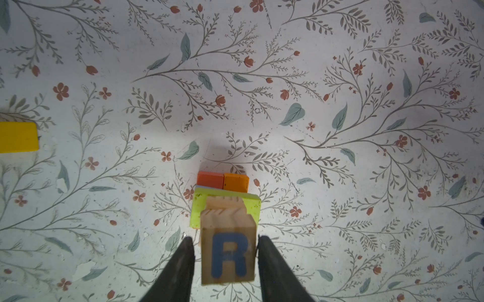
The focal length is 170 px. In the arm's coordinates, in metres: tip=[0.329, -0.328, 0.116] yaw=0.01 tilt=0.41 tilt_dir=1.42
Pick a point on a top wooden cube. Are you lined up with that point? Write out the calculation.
Top wooden cube: pixel (227, 256)
Spot straight below the gripper: (226, 247)
Offset right in the image ≈ 0.000 m
Offset up in the image ≈ -0.002 m
Image right, in the arm's axes = (cos(yaw), sin(yaw)) = (cos(0.01), sin(0.01)) = (1.000, 0.010)
Image up, in the arm's axes = (-sin(yaw), cos(yaw)) = (-0.010, 1.000)
Move = offset right * image right + offset up * image up = 0.000 * (1.000, 0.010) + (-0.002) * (-0.010, 1.000) = (0.000, -0.002) m
Target = tip + move = (0.329, -0.328) + (0.000, -0.002) = (0.329, -0.330) m
Length of the move = sqrt(0.000^2 + (-0.002)^2) = 0.002 m
Lined up (within 0.02 m)? 0.002 < 0.02, so yes
